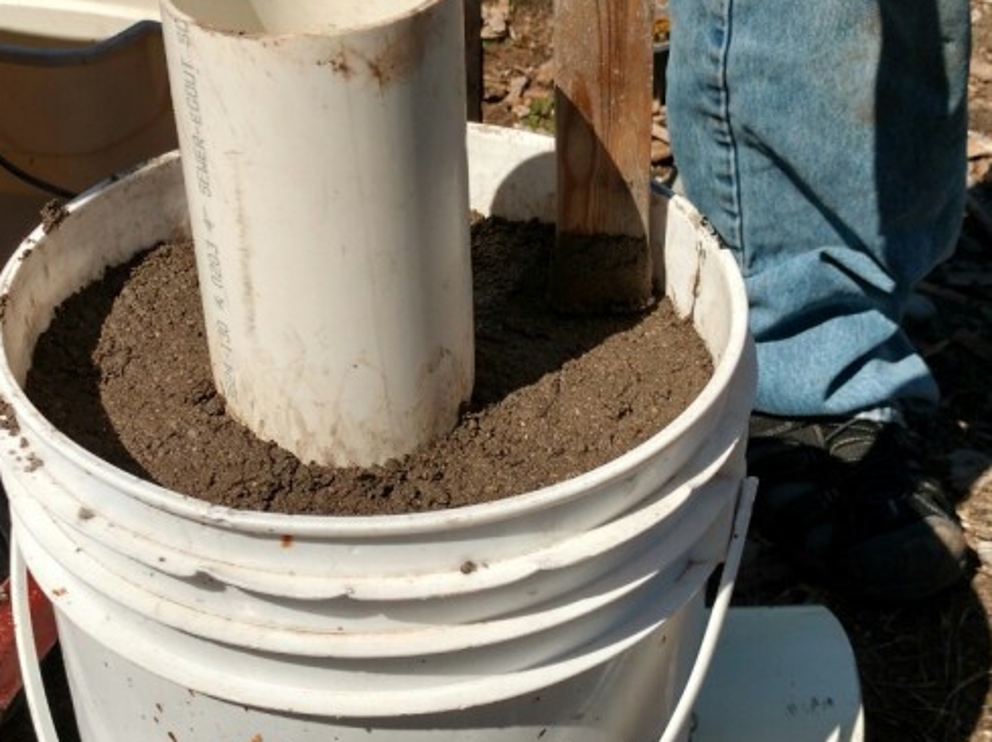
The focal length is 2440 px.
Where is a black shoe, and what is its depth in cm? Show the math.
Pixel: (855, 505)
Edge pixels: (749, 428), (962, 580)
Apparent size = sqrt((962 - 749)^2 + (580 - 428)^2) = 262 px
Real size ≈ 14.2 cm
Distance from the camera = focal length * real size / apparent size = 2440 * 14.2 / 262 = 132.2 cm
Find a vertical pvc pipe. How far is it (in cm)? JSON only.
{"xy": [329, 179], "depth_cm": 88.3}
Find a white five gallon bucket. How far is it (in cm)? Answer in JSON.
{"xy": [376, 716], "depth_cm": 86.7}
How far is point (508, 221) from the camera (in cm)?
112.3
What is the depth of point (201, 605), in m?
0.870
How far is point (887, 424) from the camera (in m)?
1.362
